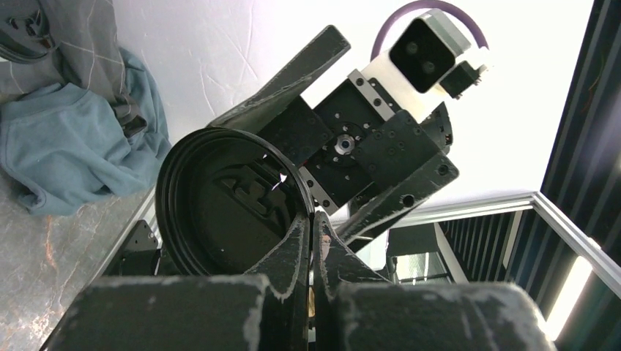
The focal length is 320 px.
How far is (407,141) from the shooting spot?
0.23 metres

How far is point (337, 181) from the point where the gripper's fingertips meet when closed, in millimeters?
108

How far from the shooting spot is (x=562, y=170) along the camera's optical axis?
2.17m

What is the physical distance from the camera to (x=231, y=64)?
65.0 cm

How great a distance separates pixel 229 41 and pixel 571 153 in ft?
7.81

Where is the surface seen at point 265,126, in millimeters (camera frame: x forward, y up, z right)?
(224, 36, -35)

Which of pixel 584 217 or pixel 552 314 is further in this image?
pixel 552 314

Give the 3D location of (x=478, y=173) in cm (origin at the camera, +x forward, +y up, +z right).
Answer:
(82.5, 0.7, 42.7)

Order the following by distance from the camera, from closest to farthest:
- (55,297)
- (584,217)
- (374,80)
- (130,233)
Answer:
(374,80) < (55,297) < (130,233) < (584,217)

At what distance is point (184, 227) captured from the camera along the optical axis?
0.573 ft

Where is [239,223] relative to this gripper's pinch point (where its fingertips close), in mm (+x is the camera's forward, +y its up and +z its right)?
(18, -6, -38)

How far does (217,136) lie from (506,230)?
12.026 ft

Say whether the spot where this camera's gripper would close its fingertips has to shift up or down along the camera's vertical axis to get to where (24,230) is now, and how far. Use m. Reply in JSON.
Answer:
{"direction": "down", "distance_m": 0.047}

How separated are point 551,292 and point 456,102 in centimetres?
285.6

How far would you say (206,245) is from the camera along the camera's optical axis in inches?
6.97

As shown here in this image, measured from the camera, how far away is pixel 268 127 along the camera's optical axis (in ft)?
0.80

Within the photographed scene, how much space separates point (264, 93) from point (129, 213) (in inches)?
19.89

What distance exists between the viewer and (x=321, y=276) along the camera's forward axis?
74 millimetres

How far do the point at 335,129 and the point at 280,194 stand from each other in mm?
109

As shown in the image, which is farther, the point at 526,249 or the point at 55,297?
the point at 526,249

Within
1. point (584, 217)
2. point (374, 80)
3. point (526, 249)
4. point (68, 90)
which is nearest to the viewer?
point (374, 80)

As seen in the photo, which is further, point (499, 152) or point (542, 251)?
point (542, 251)

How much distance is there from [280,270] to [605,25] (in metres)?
2.51

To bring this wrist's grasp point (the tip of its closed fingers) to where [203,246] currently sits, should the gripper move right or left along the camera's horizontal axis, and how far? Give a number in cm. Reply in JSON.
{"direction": "left", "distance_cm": 6.1}

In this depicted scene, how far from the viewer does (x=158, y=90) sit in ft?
2.20

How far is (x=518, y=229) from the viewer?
300.5 centimetres

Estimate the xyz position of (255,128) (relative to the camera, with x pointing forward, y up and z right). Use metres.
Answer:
(0.213, 0.032, -0.040)
